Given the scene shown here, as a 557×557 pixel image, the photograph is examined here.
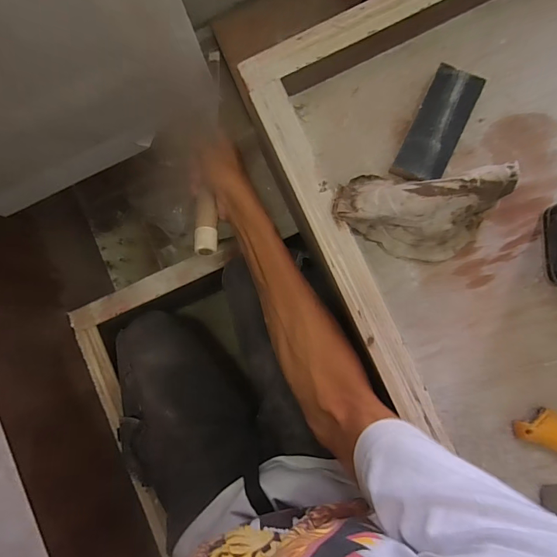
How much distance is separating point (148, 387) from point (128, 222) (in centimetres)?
41.0

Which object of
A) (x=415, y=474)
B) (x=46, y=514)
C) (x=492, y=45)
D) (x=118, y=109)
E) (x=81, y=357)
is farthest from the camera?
(x=81, y=357)

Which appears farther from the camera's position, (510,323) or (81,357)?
(81,357)

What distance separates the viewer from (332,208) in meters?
0.387

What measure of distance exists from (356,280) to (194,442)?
304 mm

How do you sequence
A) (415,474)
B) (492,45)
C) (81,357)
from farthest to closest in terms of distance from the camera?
(81,357) → (492,45) → (415,474)

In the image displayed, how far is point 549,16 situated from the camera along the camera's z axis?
441 millimetres

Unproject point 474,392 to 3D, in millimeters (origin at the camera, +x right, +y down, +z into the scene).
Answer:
(208, 121, 409)

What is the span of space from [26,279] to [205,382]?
30.6cm

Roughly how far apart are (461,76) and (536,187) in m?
0.143

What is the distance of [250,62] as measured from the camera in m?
0.412

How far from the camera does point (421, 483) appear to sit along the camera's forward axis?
0.252m

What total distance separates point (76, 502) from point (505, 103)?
26.27 inches

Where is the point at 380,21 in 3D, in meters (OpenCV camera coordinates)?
(0.107, -0.271, 0.416)

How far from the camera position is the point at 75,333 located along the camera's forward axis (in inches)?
23.62

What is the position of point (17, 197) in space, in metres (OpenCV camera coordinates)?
(-0.352, -0.108, 0.521)

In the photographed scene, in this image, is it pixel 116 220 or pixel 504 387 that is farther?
pixel 116 220

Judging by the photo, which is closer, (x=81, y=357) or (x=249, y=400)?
(x=249, y=400)

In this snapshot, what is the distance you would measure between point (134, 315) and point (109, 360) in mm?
79

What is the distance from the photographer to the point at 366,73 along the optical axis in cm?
44.6

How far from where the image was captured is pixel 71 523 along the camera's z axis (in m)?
0.427

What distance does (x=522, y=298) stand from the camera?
1.342ft

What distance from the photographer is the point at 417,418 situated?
0.366m
